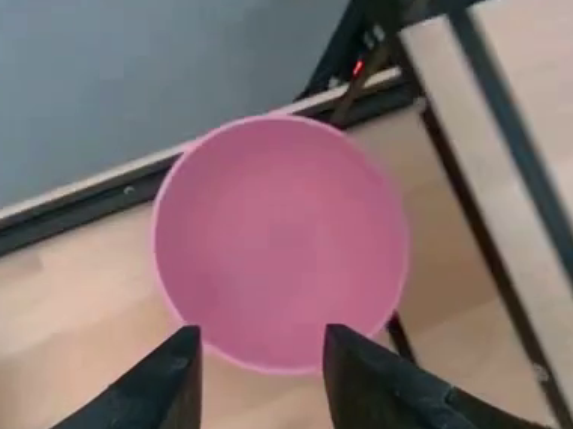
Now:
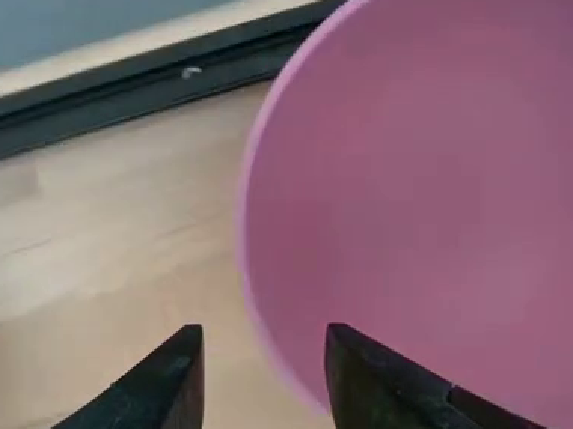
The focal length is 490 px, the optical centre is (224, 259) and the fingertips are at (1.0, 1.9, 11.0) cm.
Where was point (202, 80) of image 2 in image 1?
[134, 194]
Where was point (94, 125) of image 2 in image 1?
[71, 225]
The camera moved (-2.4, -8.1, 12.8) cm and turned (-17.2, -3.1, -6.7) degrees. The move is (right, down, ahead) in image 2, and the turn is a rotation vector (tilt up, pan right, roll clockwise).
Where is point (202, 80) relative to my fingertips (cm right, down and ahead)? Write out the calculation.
Match in image 1: (134, 194)
Lens distortion: small
Without the rotation = (134, 194) rotated by (17.2, 3.1, 6.7) degrees = (172, 25)
Parallax in y = 25 - 80 = -55 px
Pixels from centre = 25 - 259 = -234 px
Depth = (focal length * move down - pixels from centre * move ahead) / parallax = (490 * (-8.1) - (-234) * 12.8) / (-55) = (-3969 - (-2995.2)) / (-55) = -973.8 / (-55) = 17.7 cm
Right of the camera = (x - centre x) * depth / focal length = (202 - 224) * 17.7 / 490 = -0.8 cm
Down from the camera = (y - centre y) * depth / focal length = (80 - 259) * 17.7 / 490 = -6.5 cm
From the fingertips = (right, down, depth) - fingertips = (-0.8, -6.5, 17.7) - (1.0, 1.9, 11.0) = (-1.8, -8.4, 6.7) cm
Would closing now pinch that exact spot? no
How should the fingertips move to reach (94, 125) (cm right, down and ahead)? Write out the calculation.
Match in image 1: (71, 225)
Lens distortion: small
Without the rotation = (71, 225) rotated by (17.2, 3.1, 6.7) degrees = (104, 54)
Parallax in y = 54 - 125 = -71 px
Pixels from centre = 54 - 259 = -205 px
Depth = (focal length * move down - pixels from centre * move ahead) / parallax = (490 * (-8.1) - (-205) * 12.8) / (-71) = (-3969 - (-2624)) / (-71) = -1345 / (-71) = 18.9 cm
Right of the camera = (x - centre x) * depth / focal length = (94 - 224) * 18.9 / 490 = -5.0 cm
Down from the camera = (y - centre y) * depth / focal length = (125 - 259) * 18.9 / 490 = -5.2 cm
From the fingertips = (right, down, depth) - fingertips = (-5.0, -5.2, 18.9) - (1.0, 1.9, 11.0) = (-6.0, -7.1, 7.9) cm
Would closing now pinch that exact spot? no
